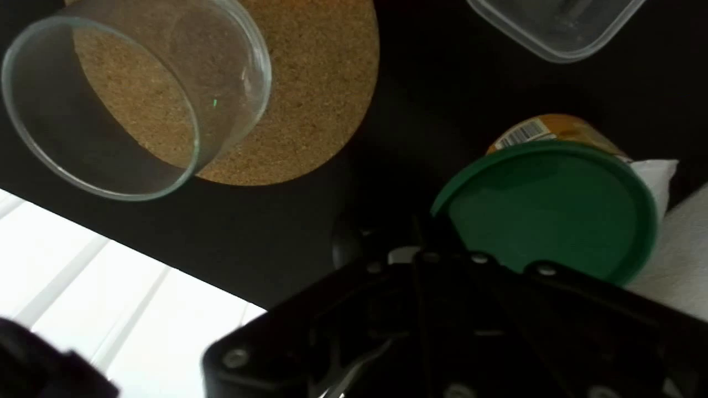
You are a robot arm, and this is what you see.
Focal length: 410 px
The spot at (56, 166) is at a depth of sixteen centimetres.
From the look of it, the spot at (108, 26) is thirteen centimetres from the camera.
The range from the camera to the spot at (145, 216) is thirty-two centimetres.
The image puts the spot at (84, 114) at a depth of twenty centimetres.
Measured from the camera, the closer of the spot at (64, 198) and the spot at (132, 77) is the spot at (132, 77).
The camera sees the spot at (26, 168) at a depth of thirty centimetres.
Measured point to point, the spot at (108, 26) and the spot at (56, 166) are seven centimetres apart.
